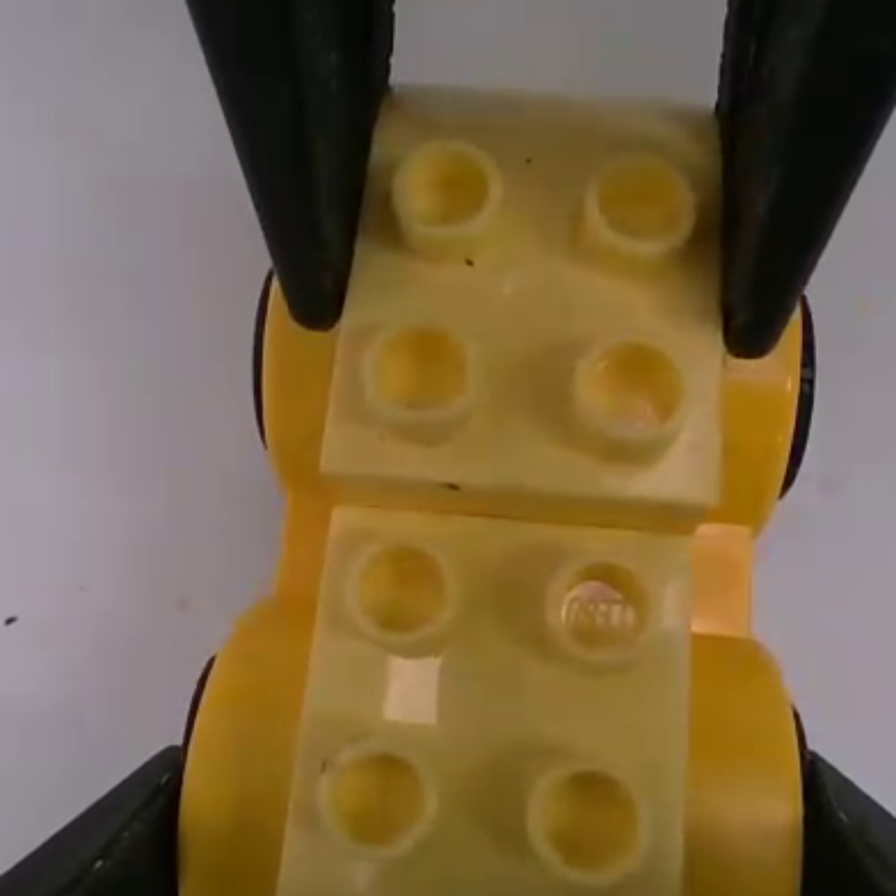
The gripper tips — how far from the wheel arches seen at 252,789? 2.9 cm
